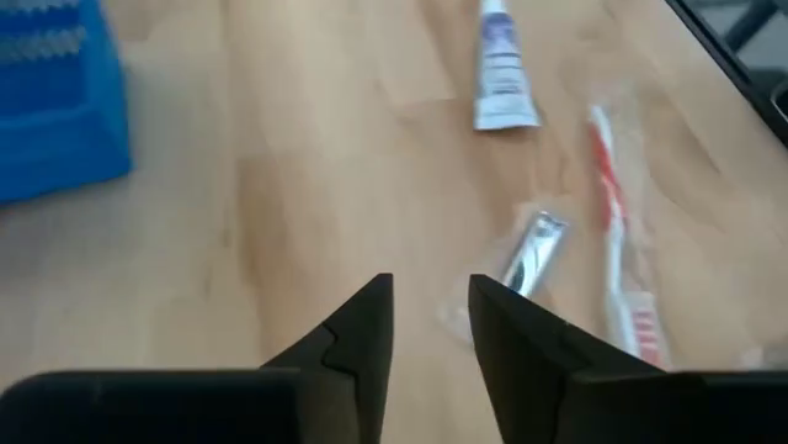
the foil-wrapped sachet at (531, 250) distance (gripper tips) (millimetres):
113
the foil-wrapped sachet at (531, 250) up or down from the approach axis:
down
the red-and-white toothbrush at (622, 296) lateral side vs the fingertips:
right
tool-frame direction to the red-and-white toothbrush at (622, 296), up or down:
down
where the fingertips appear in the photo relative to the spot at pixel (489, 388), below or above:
above
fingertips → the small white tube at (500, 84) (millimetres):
171
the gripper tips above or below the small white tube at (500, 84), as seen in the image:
below
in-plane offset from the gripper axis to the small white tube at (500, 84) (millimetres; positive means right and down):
(51, -54)
